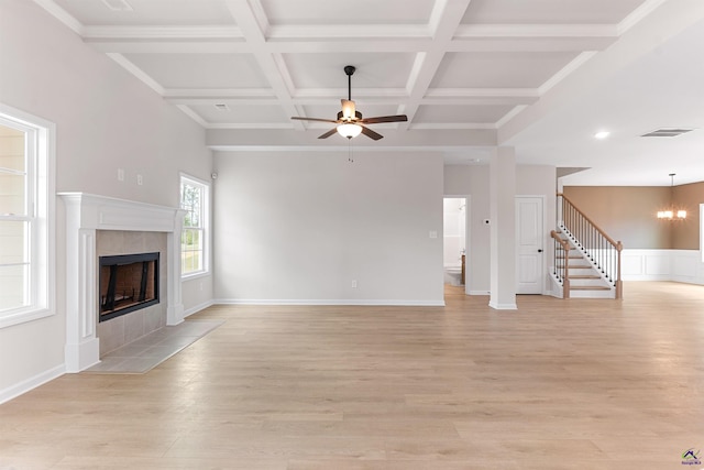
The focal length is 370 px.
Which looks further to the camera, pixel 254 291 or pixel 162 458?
pixel 254 291

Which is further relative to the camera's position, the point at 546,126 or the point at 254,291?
the point at 254,291

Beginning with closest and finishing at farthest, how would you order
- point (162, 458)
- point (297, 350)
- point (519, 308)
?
point (162, 458), point (297, 350), point (519, 308)

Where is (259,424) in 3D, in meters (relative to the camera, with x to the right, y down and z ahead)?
(-0.60, 1.21, 2.40)

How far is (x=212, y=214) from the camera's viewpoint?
6.64 meters

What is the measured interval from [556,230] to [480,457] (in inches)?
283

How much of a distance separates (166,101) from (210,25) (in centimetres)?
205

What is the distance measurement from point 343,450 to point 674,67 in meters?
4.09

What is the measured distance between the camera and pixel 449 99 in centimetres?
473

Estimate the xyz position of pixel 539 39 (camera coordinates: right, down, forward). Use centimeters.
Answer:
(166, -173, 330)

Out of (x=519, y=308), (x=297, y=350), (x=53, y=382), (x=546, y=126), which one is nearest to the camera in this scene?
(x=53, y=382)

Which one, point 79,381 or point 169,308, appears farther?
point 169,308

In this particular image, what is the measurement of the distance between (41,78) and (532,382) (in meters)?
4.68

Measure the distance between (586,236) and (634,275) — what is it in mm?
2753

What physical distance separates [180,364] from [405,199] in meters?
4.45

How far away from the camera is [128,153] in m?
4.14

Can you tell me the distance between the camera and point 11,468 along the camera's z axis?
1.95 metres

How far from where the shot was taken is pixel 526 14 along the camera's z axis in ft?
10.1

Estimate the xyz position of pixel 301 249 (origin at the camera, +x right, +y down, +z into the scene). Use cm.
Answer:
(-90, 26, 670)

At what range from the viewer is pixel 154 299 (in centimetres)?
479

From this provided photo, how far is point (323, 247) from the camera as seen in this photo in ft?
22.0

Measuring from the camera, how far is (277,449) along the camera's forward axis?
2115 millimetres

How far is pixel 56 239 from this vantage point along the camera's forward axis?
10.4 ft
